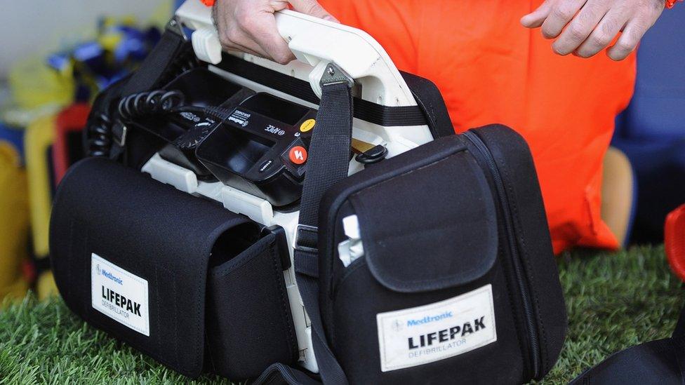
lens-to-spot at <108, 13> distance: 170.9 cm
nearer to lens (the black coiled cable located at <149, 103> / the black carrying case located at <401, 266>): the black carrying case
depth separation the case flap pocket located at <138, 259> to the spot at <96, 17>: 59.5 cm
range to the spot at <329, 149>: 105.9 cm
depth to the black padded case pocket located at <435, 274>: 99.2 cm
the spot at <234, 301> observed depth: 106.2 cm
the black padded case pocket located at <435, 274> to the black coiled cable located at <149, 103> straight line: 39.6 cm
